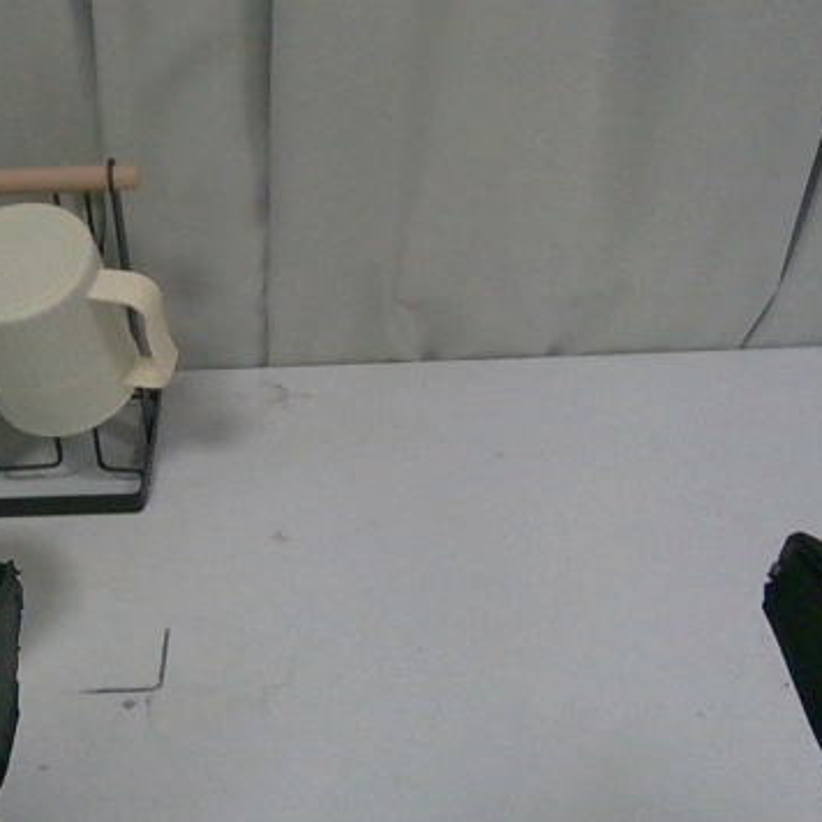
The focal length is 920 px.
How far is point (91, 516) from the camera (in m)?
0.513
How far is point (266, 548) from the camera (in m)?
0.488
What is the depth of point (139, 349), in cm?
48.9
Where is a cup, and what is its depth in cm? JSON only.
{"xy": [33, 303], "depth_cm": 40.9}
